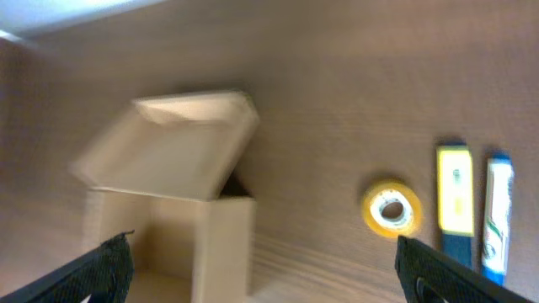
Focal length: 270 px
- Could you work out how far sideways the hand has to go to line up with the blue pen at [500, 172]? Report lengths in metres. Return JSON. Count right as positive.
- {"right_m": 0.206}
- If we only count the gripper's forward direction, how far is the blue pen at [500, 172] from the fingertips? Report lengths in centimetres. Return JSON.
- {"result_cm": 14.0}
